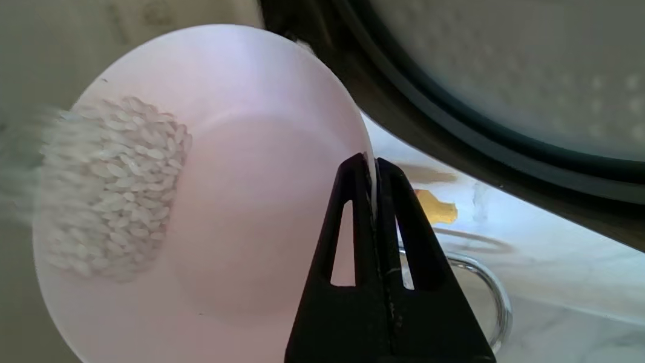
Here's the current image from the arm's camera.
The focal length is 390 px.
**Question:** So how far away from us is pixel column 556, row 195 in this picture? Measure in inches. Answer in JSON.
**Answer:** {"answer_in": 6.8}

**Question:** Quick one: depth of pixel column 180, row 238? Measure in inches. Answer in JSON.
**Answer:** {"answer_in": 7.5}

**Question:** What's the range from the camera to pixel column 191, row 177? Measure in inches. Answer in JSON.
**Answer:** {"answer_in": 7.4}

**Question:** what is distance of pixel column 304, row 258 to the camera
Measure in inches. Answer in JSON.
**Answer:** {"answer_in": 6.9}

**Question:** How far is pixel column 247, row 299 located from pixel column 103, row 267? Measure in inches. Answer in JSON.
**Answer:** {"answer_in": 2.5}

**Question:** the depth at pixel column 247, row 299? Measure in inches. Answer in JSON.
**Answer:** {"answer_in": 7.1}

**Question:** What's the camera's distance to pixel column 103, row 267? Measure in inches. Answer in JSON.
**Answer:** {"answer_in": 6.8}

